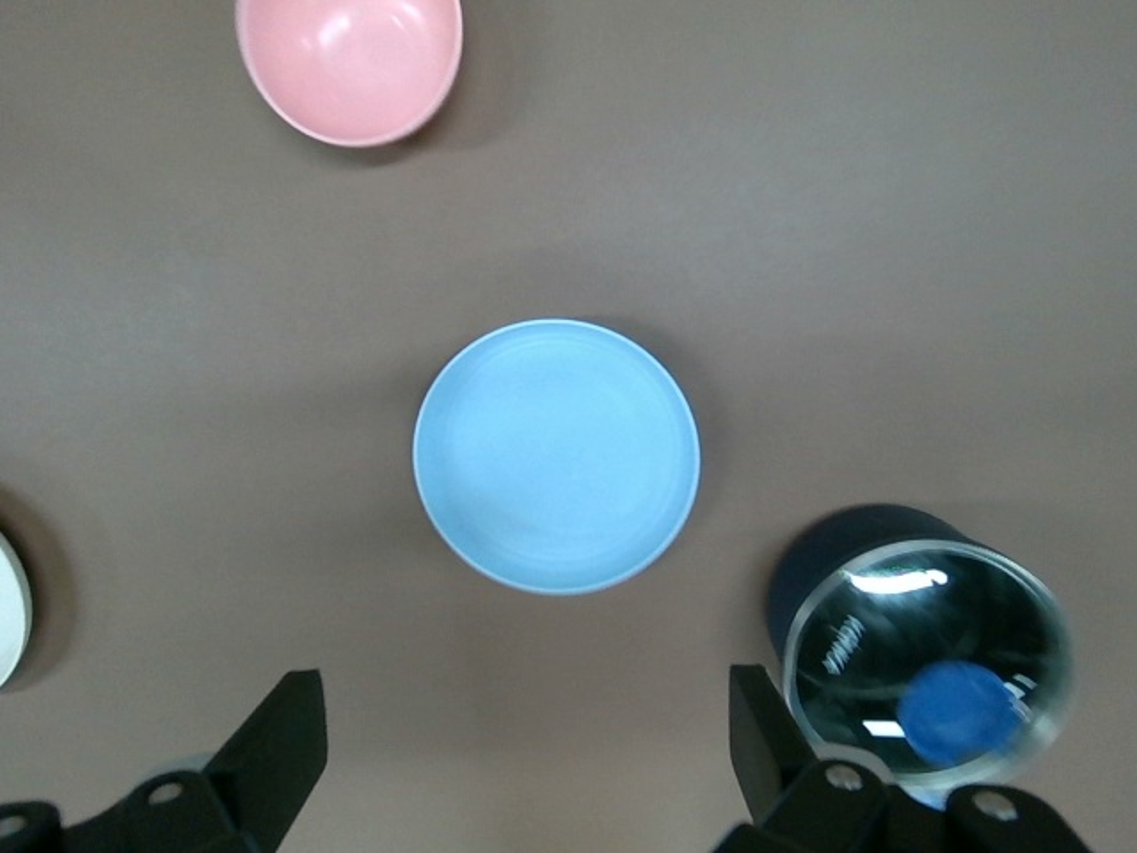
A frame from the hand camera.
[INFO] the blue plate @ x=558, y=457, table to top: 0.9 inches
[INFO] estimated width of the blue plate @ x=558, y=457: 7.8 inches
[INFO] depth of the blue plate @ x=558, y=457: 19.6 inches
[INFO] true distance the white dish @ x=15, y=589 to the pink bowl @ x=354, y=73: 18.6 inches
